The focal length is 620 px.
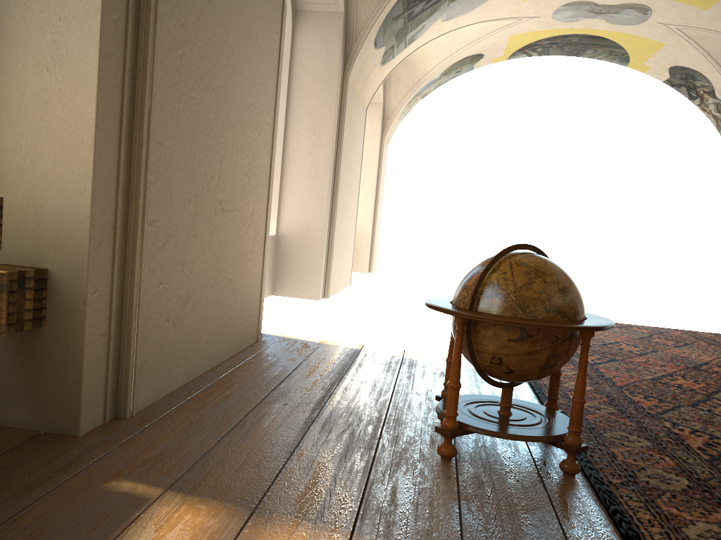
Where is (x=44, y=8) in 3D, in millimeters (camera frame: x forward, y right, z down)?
(3689, -1866, -1623)

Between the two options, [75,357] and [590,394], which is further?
[590,394]

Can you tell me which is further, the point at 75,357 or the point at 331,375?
the point at 331,375

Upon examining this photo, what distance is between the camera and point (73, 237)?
3779mm

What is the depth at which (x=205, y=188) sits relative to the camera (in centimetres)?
529

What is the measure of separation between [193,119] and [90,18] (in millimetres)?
1283

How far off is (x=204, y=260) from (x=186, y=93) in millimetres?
1426

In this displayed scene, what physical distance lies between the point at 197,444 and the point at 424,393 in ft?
7.84

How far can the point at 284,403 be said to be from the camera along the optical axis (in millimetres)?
4977

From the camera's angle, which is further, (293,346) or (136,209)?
(293,346)

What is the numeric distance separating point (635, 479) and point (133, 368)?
3.39 metres

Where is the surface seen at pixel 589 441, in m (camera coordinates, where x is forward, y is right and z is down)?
(4.63, 1.70, 1.18)

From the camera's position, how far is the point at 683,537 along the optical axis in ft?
10.5

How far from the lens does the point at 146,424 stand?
420cm

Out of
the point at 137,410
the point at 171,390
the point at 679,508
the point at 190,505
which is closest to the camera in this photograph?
the point at 190,505

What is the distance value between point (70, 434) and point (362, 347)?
4.11m

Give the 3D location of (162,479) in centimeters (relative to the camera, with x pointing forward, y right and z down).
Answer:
(338, -107, 107)

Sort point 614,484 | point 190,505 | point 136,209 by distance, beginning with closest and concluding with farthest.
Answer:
point 190,505, point 614,484, point 136,209

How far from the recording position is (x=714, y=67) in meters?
17.0

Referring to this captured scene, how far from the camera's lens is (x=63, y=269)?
3.81 m

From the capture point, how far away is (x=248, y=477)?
3508mm

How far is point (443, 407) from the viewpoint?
4.41m

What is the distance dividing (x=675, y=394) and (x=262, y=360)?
4.29m
